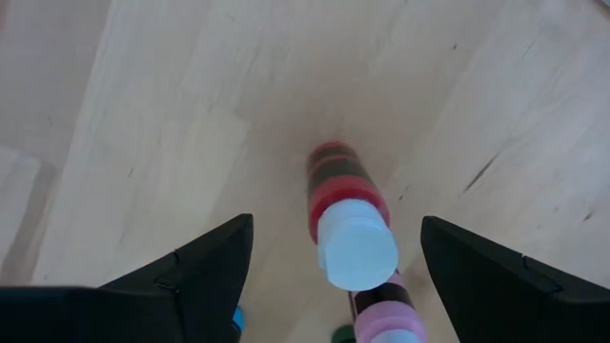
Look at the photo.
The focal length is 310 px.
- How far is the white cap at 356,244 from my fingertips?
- 1.0 cm
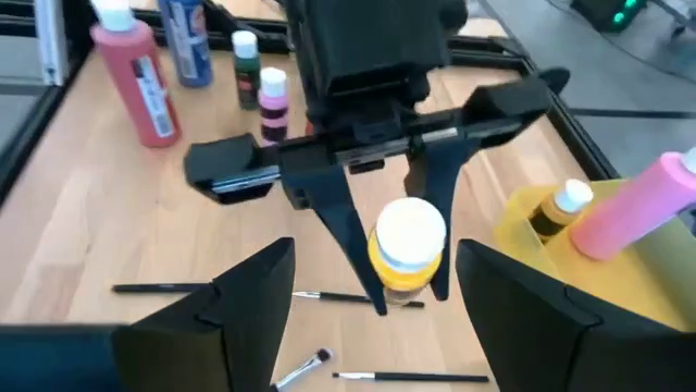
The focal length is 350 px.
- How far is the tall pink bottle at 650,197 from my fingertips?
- 36.5 cm
